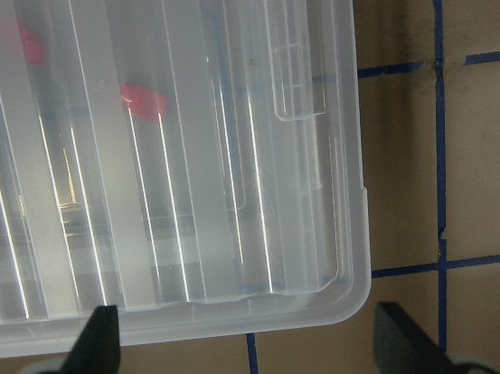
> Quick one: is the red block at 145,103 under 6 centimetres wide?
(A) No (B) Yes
B
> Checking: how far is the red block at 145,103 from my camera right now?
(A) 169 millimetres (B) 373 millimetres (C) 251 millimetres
B
